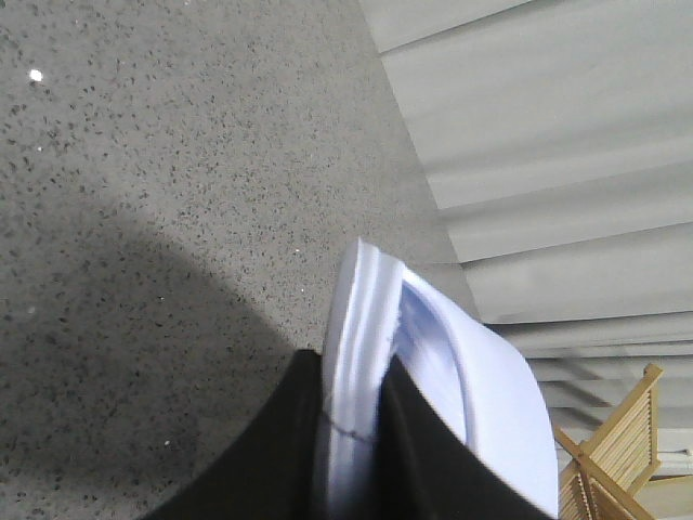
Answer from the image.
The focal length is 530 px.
sensor-to-wooden rack at 627,443 distance: 1.02 m
sensor-to-surface at 426,187 distance: 0.72 m
sensor-to-surface at 623,69 distance: 0.59 m
sensor-to-surface at 453,133 distance: 0.68 m
sensor-to-surface at 598,80 distance: 0.61 m
